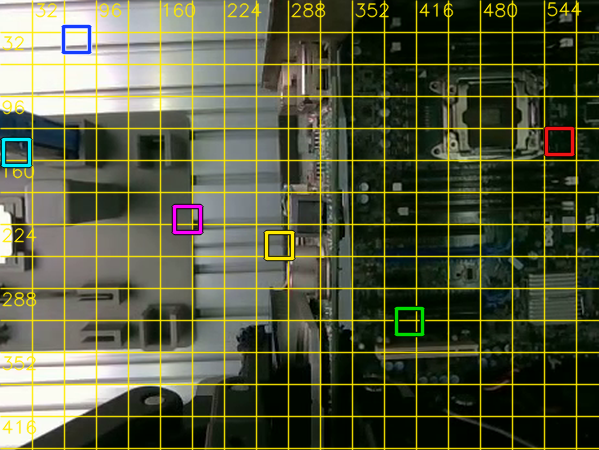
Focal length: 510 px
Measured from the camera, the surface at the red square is 44.7 cm away.
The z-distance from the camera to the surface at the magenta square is 44.6 cm.
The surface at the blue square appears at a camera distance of 43.3 cm.
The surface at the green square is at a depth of 44.9 cm.
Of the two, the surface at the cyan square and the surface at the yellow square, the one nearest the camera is the surface at the cyan square.
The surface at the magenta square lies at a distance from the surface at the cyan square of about 15.5 cm.
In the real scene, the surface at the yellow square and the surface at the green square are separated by 13.0 cm, point to point.
